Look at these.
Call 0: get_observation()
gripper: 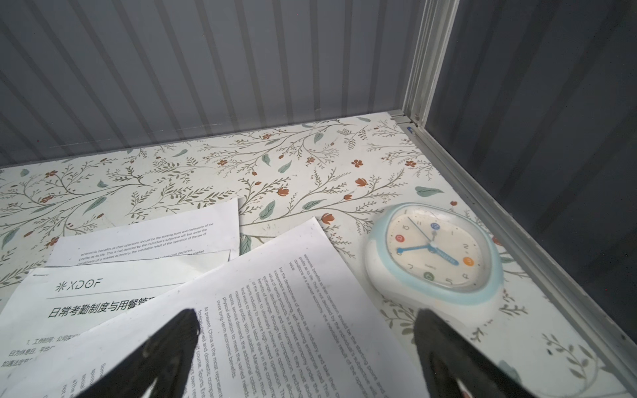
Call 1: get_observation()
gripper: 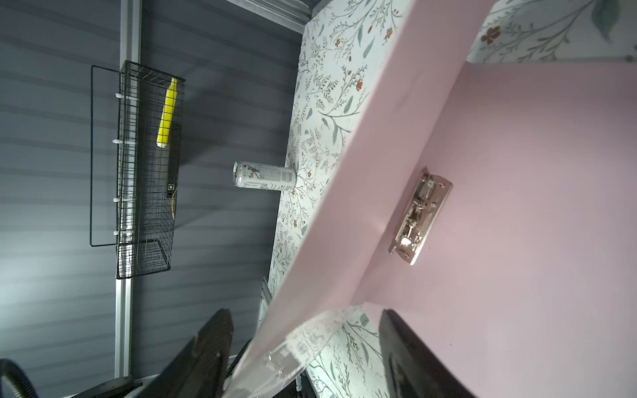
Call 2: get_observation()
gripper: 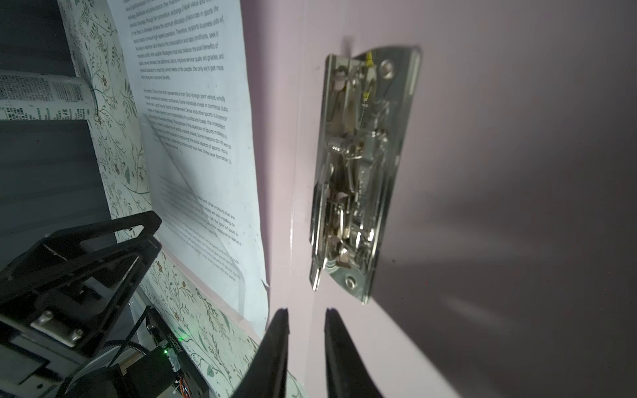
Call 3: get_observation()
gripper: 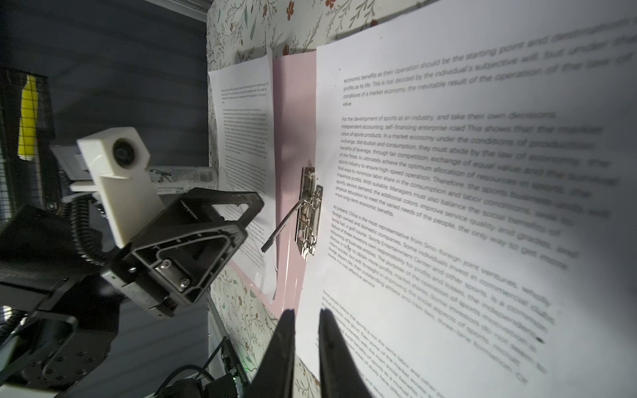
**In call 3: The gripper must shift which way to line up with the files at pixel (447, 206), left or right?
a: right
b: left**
a

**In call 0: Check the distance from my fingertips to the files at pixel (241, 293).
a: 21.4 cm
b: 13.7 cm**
b

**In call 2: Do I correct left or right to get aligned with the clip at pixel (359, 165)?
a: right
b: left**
a

